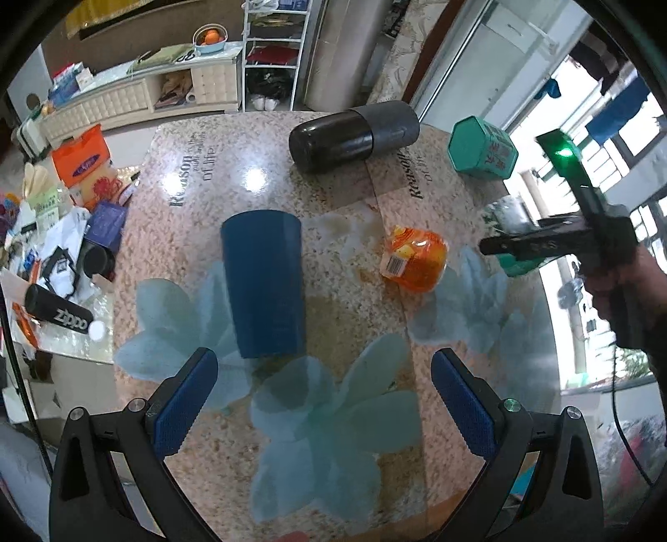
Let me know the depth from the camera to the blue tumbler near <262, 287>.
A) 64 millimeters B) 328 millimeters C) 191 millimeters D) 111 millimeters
C
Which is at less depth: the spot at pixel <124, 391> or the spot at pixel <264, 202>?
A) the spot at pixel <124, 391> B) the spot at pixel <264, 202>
A
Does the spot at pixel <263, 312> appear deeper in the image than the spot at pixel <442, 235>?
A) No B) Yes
A
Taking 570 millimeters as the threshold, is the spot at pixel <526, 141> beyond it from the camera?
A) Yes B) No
A
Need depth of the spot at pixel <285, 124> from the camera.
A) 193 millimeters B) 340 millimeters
B
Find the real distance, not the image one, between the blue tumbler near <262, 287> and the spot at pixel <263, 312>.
19 millimeters
